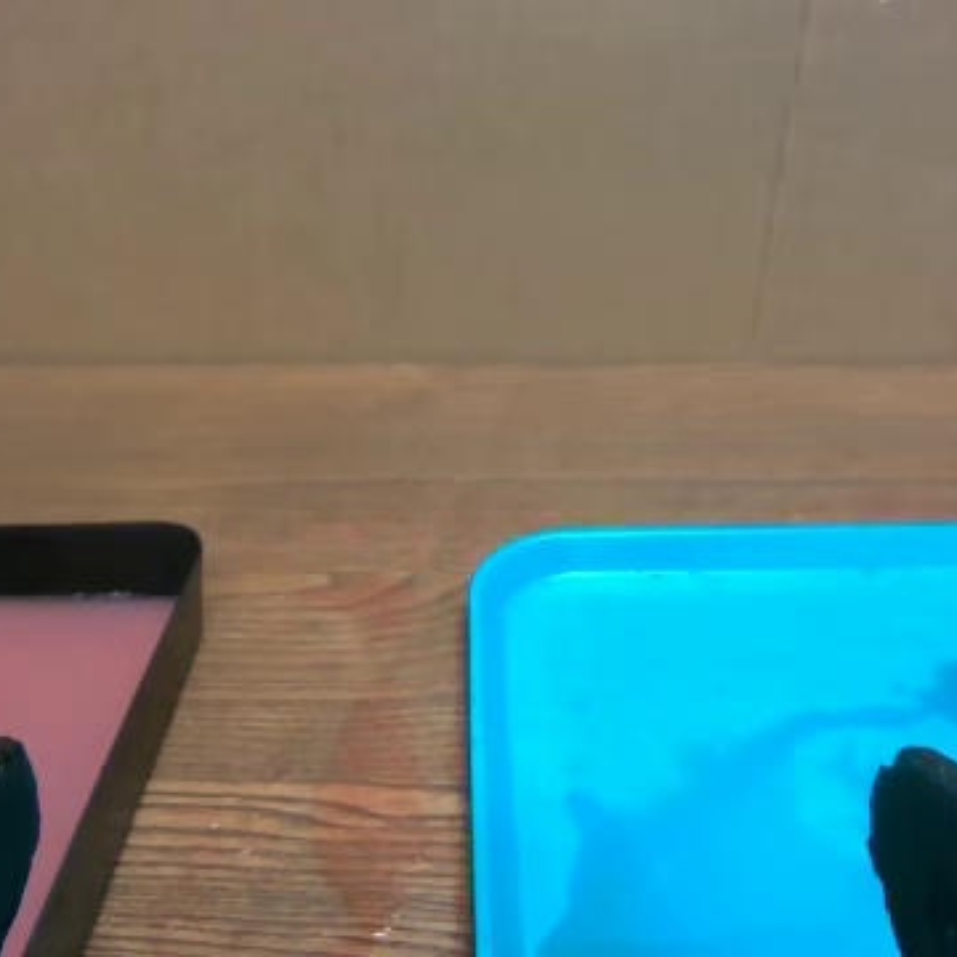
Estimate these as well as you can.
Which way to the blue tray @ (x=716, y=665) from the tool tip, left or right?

right

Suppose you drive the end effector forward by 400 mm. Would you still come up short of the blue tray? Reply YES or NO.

NO

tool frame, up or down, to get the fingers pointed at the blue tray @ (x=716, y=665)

down

